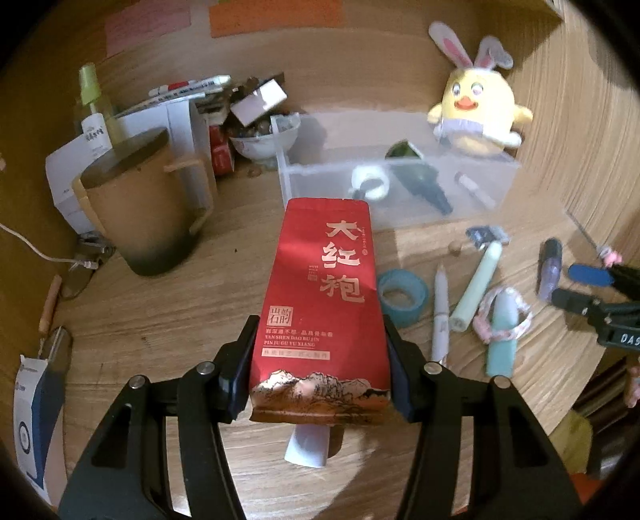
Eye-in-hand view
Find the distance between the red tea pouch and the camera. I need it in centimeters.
8.6 centimeters
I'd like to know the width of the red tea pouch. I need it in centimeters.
5.2 centimeters
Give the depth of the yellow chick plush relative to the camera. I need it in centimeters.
29.4 centimeters
